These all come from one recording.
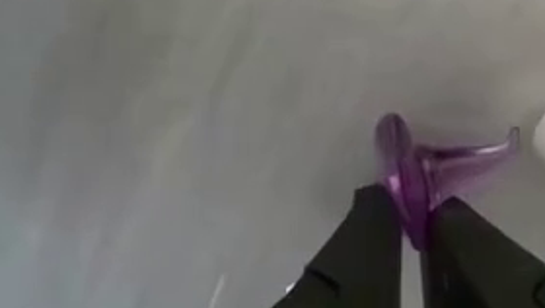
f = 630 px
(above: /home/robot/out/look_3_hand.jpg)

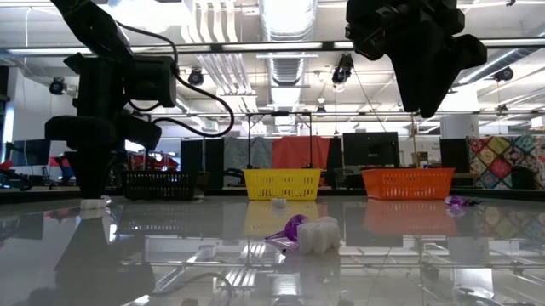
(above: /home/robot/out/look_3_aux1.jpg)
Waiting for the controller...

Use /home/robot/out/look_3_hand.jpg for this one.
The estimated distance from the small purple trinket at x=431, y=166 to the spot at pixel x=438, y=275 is 2.0 centimetres.
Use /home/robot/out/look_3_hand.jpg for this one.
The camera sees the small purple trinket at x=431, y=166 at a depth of 9.8 centimetres.
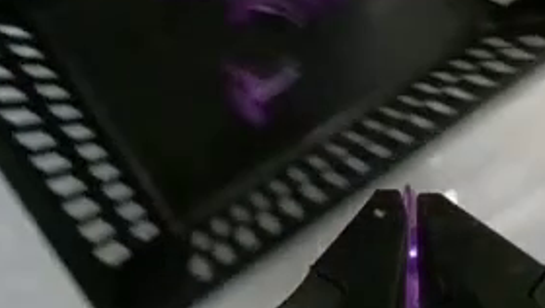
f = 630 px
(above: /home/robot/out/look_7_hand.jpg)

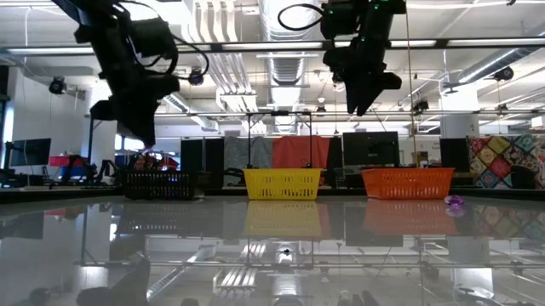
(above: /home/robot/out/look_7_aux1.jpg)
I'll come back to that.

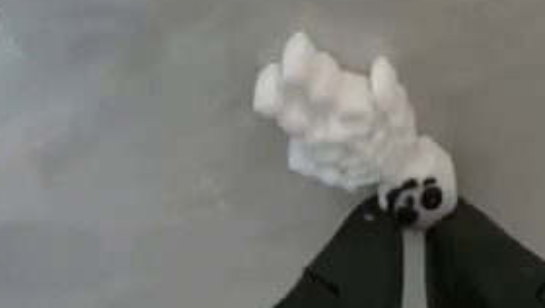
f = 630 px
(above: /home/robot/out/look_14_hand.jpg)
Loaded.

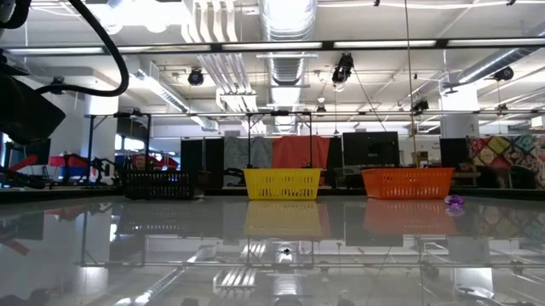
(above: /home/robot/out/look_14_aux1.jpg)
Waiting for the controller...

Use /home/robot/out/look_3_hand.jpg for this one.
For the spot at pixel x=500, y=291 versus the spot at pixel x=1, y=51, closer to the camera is the spot at pixel x=500, y=291.
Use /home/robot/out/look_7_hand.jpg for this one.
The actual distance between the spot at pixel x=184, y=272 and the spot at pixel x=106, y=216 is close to 2.6 centimetres.
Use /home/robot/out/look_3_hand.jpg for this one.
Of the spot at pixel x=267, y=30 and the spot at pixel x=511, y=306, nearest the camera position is the spot at pixel x=511, y=306.
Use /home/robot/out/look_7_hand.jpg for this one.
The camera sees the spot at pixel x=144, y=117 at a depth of 20.4 centimetres.
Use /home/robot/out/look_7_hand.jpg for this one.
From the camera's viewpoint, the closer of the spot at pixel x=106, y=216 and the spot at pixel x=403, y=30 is the spot at pixel x=106, y=216.
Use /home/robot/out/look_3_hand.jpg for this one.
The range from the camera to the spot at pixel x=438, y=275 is 8.5 centimetres.
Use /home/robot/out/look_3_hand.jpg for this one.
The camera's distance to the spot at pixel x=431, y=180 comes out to 9.8 centimetres.
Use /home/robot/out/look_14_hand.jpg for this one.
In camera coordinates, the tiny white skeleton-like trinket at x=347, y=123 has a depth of 8.0 centimetres.
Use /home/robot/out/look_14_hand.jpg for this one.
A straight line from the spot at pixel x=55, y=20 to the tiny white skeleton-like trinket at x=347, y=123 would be 3.9 centimetres long.
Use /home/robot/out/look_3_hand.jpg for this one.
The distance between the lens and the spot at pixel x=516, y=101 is 9.5 centimetres.
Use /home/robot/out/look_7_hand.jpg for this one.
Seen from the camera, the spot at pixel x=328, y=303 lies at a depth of 6.8 centimetres.
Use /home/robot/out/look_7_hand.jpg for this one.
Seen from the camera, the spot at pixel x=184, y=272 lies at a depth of 16.9 centimetres.
